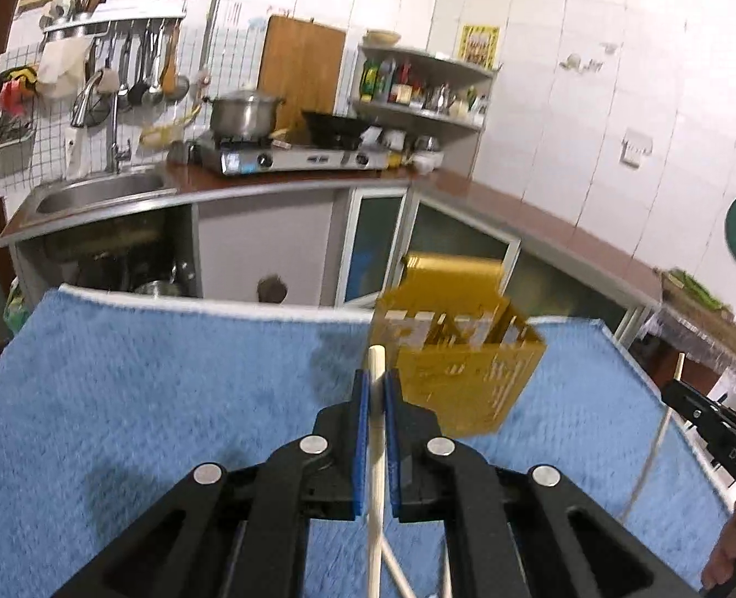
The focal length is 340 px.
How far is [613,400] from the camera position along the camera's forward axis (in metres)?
0.41

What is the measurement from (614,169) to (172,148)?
193.1 cm

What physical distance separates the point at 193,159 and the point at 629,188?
1871mm

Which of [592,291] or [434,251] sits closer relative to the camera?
[592,291]

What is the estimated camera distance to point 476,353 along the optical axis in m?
0.26

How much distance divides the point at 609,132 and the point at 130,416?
6.018 ft

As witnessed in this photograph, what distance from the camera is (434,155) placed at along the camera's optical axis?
174.0cm

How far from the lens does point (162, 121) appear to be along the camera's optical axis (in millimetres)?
1054

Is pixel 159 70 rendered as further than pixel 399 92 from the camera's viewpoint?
No

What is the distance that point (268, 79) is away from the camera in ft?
4.10

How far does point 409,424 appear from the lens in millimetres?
91

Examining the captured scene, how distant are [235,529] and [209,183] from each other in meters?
1.04

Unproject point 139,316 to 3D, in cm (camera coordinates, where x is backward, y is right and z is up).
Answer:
(-38.3, -30.8, -2.4)

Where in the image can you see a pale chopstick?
[376,495]

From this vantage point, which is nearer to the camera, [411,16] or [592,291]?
[592,291]

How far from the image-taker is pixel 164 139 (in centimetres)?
107.7

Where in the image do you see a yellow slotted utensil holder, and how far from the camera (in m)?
(457, 363), 0.262 m

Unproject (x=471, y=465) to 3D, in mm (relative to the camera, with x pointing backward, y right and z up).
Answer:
(-70, 24, -39)

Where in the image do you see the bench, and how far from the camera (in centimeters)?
(155, 385), 30.4 centimeters

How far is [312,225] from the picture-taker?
49.89 inches
